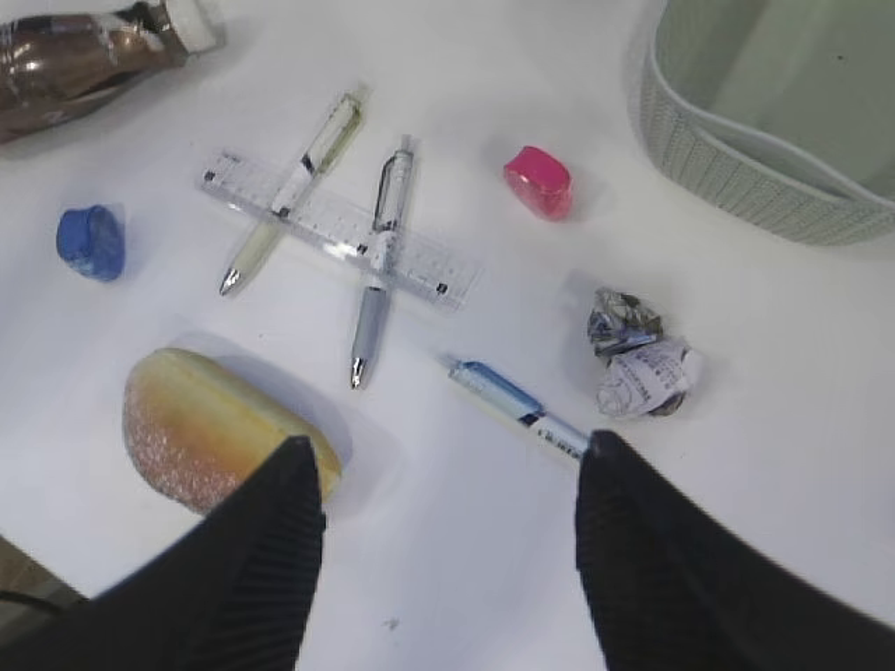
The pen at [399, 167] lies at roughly 39 centimetres from the camera.
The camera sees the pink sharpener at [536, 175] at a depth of 35 centimetres.
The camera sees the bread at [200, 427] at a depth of 31 centimetres.
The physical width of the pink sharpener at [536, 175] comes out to 4 centimetres.
